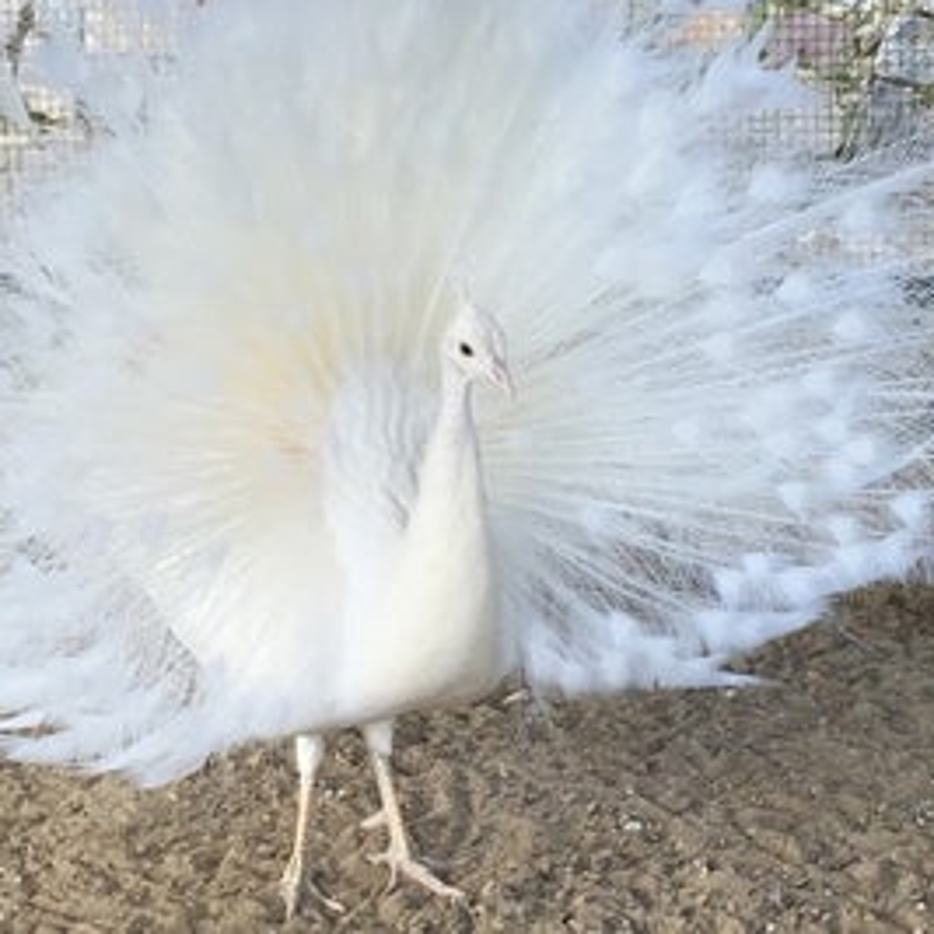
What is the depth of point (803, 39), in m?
5.008
